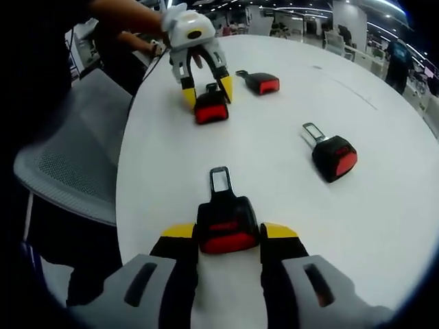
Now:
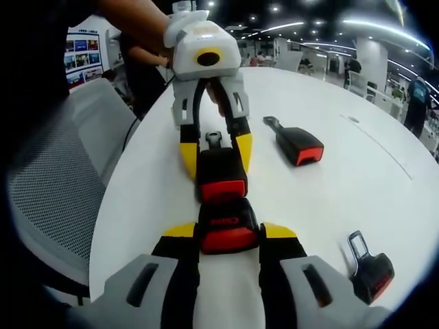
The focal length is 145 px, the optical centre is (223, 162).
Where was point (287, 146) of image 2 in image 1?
[253, 84]
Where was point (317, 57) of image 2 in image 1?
[292, 20]
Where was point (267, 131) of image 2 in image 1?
[239, 80]
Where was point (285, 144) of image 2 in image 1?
[252, 83]
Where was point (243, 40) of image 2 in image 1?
[213, 12]
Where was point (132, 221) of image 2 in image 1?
[150, 149]
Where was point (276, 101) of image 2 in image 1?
[246, 60]
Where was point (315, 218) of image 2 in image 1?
[277, 119]
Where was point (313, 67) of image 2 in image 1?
[289, 30]
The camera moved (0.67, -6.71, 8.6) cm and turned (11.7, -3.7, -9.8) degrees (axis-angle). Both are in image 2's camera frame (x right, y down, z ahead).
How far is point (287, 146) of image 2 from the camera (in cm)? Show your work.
Same point in image 1: (253, 84)
Lens distortion: too large to triangulate
Depth by eye ≈ 19.3 cm
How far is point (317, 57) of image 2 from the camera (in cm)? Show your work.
Same point in image 1: (292, 20)
Lens distortion: too large to triangulate
Depth by eye ≈ 340.5 cm
